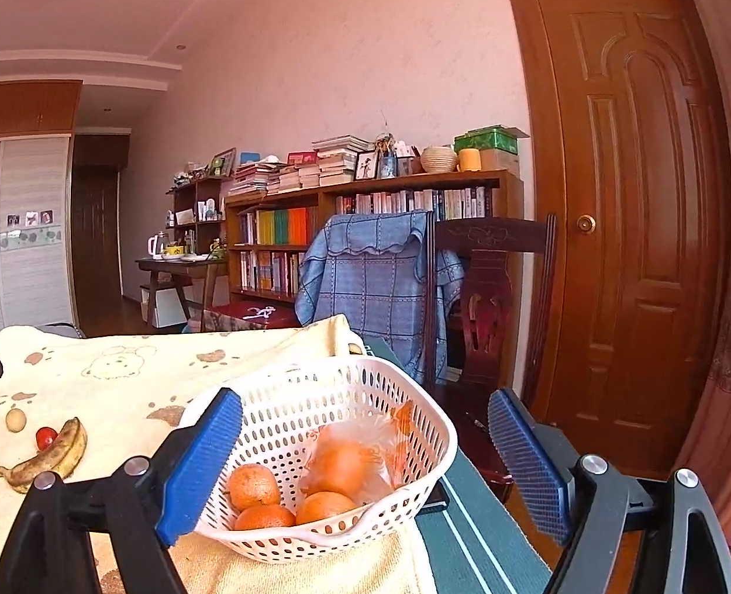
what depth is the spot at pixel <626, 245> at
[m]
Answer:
Somewhere near 1.043 metres.
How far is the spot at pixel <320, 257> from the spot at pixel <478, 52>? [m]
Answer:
1.123 metres or so.
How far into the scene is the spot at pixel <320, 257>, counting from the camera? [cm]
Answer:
Looks like 137.6 centimetres.
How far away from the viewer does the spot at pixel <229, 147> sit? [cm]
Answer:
Around 238.6 centimetres.
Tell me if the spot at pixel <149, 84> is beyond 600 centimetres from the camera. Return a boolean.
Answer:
False
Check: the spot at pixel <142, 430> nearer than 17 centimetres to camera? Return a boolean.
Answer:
False
